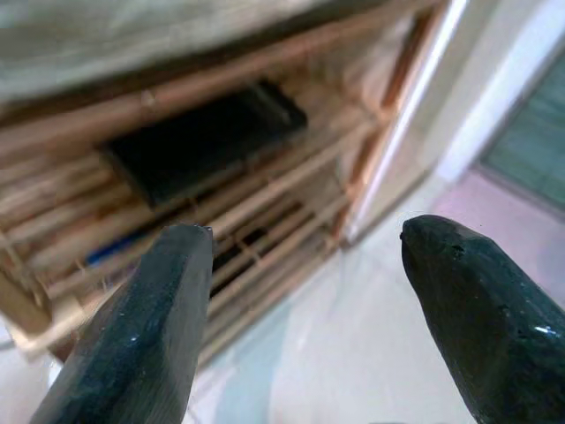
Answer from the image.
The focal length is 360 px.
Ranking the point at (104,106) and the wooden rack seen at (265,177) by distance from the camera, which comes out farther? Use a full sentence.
In this photo, of the point at (104,106) and the wooden rack seen at (265,177), the more distant one is the wooden rack seen at (265,177).
